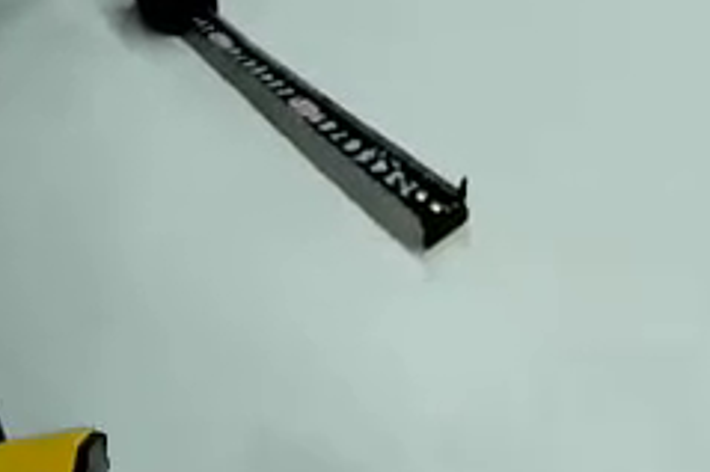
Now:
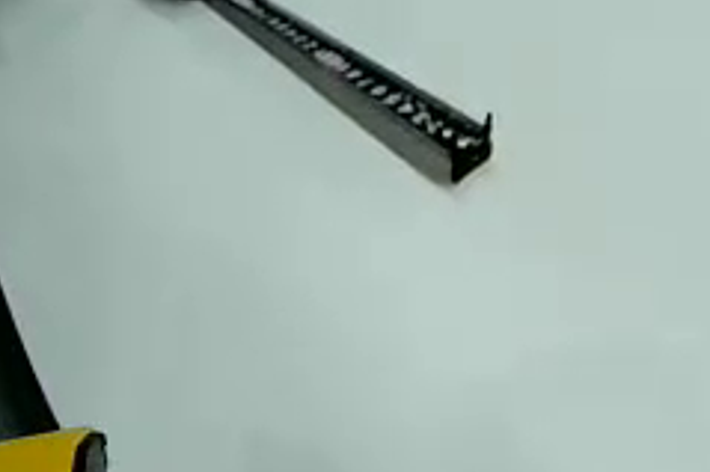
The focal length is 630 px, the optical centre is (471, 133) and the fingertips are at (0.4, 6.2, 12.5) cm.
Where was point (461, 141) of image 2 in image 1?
[435, 205]
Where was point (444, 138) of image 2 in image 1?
[417, 201]
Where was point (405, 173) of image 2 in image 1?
[377, 237]
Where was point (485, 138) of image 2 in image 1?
[460, 202]
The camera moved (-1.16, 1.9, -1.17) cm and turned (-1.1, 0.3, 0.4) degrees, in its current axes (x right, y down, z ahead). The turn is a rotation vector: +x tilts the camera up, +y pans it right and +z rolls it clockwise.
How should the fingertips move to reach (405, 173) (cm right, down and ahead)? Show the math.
Match in image 1: (377, 237)
Lens distortion: small
Without the rotation = (377, 237) rotated by (1.1, -0.3, -0.4) degrees = (375, 225)
Parallax in y = 225 - 173 = 52 px
Pixels from centre = 225 - 133 = 92 px
Depth = (focal length · move down - pixels from centre · move ahead) / parallax = (630 · 1.9 - 92 · (-1.17)) / 52 = (1197 - (-107.64)) / 52 = 1304.64 / 52 = 25.1 cm
Right of the camera = (x - centre x) · depth / focal length = (405 - 471) · 25.1 / 630 = -2.6 cm
Down from the camera = (y - centre y) · depth / focal length = (173 - 133) · 25.1 / 630 = 1.6 cm
From the fingertips = (right, down, depth) - fingertips = (-2.6, 1.6, 25.1) - (0.4, 6.2, 12.5) = (-3.0, -4.6, 12.6) cm
If I closed now, would that point be between the fingertips? no
